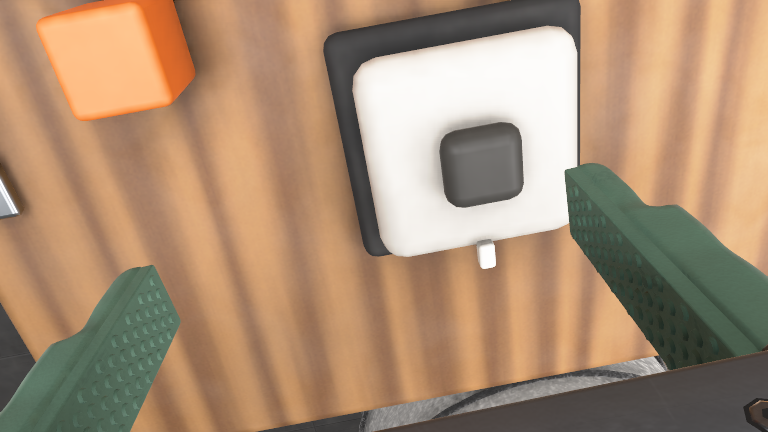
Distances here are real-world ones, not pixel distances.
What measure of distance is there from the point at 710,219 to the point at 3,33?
378 millimetres

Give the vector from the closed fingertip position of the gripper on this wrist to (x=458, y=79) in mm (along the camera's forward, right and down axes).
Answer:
(84, 37, -66)

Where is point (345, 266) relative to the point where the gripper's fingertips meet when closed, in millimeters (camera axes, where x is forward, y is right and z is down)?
(168, -16, 20)

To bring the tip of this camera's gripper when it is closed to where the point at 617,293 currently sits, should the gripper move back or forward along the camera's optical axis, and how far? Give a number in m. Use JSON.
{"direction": "back", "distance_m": 0.028}

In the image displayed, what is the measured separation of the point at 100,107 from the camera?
21.8 cm

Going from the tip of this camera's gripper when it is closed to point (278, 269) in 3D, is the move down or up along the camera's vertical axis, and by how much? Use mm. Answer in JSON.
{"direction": "down", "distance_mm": 21}

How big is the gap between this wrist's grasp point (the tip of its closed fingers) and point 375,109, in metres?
0.103

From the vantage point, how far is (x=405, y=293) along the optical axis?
13.10 inches

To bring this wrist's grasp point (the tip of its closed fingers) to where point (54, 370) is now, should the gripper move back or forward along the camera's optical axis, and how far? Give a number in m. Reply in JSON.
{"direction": "back", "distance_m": 0.038}

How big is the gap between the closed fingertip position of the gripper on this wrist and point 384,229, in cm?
12.0

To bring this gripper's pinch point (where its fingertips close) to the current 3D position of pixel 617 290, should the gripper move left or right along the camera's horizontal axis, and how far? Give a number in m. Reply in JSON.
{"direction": "right", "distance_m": 0.056}

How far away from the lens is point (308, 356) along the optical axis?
0.348m

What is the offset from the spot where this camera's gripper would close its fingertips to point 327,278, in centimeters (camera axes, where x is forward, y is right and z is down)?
(17.1, -2.7, 2.7)

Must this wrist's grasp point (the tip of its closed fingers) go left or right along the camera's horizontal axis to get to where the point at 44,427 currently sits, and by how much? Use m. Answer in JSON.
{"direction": "left", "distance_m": 0.055}

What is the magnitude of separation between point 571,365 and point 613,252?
0.278 meters

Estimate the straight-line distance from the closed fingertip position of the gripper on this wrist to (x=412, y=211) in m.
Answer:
0.113

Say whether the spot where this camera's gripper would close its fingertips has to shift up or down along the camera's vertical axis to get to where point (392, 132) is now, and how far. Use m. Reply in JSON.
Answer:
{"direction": "up", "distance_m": 0.045}

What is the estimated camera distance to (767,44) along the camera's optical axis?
0.283 m

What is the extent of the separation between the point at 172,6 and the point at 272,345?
19.7cm

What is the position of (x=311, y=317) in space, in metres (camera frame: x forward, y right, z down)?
(0.335, -0.043, 0.061)
